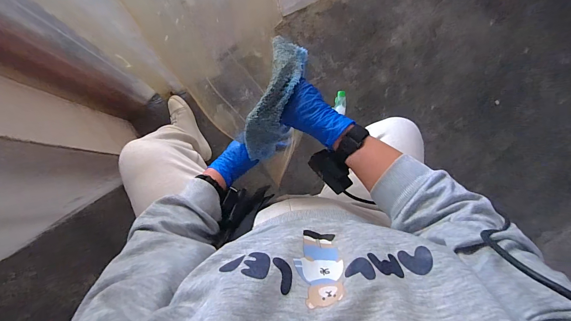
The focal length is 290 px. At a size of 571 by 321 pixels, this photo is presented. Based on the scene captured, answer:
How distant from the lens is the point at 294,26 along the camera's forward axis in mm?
1047

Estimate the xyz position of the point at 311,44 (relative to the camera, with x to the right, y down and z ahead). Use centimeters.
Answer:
(9.5, -42.0, 103.9)

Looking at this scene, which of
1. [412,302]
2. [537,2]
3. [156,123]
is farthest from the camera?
[537,2]

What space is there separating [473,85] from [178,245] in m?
1.138

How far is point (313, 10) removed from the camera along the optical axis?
1.041 metres

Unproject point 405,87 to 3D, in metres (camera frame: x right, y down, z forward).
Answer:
(0.438, -0.266, 1.051)

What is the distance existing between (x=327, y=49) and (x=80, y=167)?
874 millimetres

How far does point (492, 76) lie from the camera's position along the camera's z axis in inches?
42.14

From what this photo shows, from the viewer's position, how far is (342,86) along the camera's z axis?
1037 mm

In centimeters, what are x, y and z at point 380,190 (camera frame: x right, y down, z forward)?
(12.4, 3.9, 37.6)

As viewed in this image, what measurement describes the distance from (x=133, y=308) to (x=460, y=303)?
24.5 centimetres

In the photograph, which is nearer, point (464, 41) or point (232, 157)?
point (232, 157)

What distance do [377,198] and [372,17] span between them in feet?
2.919

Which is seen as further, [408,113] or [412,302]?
[408,113]

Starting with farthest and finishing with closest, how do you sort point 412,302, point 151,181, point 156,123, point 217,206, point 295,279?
point 156,123, point 151,181, point 217,206, point 295,279, point 412,302

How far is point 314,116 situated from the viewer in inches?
15.87

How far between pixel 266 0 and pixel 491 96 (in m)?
0.859

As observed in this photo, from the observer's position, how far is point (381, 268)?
22.6cm

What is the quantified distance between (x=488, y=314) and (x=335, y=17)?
104.9cm

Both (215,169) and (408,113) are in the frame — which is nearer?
(215,169)

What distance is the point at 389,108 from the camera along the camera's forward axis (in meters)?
1.055

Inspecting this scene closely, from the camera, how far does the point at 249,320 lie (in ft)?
0.645

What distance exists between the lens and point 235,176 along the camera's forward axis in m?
0.474
